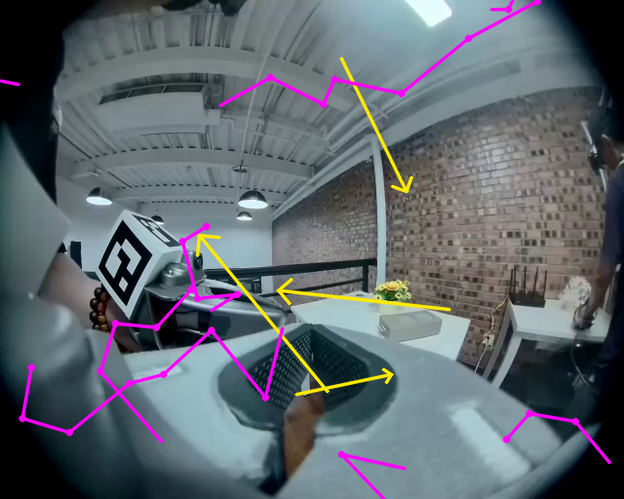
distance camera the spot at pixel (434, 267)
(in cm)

114

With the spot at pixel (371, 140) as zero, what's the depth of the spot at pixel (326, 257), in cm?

119

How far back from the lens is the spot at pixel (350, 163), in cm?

205

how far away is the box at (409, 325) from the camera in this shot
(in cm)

46

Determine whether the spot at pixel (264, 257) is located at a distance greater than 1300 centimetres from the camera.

No

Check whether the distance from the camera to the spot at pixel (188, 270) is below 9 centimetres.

No

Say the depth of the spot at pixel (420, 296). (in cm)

124

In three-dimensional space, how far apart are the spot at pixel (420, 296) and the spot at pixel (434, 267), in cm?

32

